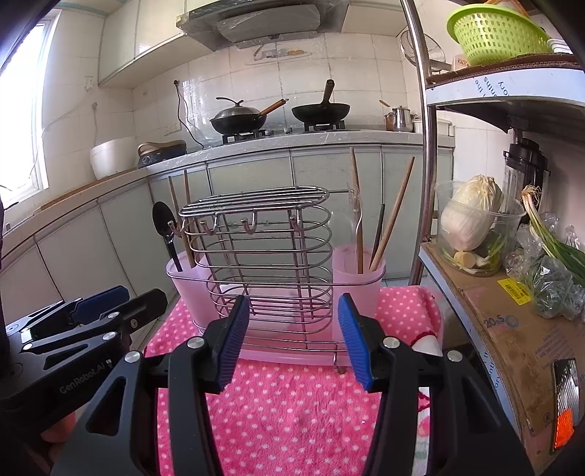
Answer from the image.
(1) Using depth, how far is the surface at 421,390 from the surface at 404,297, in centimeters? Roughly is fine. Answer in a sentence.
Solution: Between the surface at 421,390 and the surface at 404,297, the distance is 19cm.
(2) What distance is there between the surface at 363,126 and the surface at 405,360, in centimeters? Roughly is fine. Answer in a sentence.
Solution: Between the surface at 363,126 and the surface at 405,360, the distance is 153cm.
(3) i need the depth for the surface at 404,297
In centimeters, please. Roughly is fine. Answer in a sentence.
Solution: The surface at 404,297 appears at a camera distance of 37cm.
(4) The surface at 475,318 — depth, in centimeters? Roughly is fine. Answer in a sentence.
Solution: The surface at 475,318 sits 28cm from the camera.
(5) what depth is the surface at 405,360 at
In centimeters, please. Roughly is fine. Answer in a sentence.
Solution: The surface at 405,360 is at a depth of 7cm.
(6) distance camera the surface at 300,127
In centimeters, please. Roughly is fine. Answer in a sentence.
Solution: Seen from the camera, the surface at 300,127 lies at a depth of 134cm.
